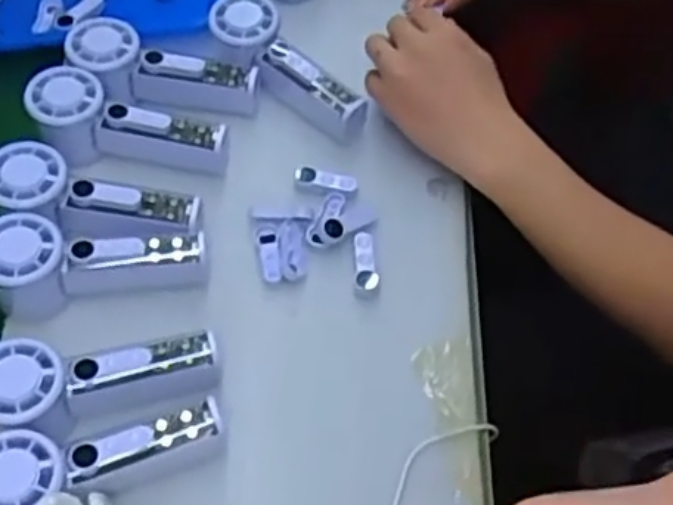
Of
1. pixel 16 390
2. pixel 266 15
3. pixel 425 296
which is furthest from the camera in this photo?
pixel 266 15

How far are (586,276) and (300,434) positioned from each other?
240 mm

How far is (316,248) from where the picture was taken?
2.171 ft

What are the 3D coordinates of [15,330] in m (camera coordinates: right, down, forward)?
(-0.229, 0.055, 0.634)

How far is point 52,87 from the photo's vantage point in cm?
68.3

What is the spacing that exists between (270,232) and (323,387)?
129 millimetres

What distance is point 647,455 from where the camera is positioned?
32.9 cm

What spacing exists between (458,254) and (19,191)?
0.322 meters

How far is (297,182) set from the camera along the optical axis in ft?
2.284

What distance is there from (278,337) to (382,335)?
74 mm

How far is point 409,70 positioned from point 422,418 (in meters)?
0.260

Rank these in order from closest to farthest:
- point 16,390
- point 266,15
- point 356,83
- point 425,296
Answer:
1. point 16,390
2. point 425,296
3. point 266,15
4. point 356,83

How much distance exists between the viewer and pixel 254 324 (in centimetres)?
63.4

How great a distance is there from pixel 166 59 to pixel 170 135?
0.074m

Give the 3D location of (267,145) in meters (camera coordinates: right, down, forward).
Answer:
(-0.056, -0.087, 0.720)

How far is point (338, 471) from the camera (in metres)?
0.593

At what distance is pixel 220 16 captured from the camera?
73.0 centimetres

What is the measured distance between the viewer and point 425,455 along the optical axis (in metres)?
0.584

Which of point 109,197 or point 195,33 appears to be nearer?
point 109,197

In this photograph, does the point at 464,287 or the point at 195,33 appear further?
the point at 195,33

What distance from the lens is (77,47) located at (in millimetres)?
708

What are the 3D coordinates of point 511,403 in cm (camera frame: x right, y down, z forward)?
(15.9, 13.7, 79.9)

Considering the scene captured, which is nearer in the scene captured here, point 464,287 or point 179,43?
point 464,287
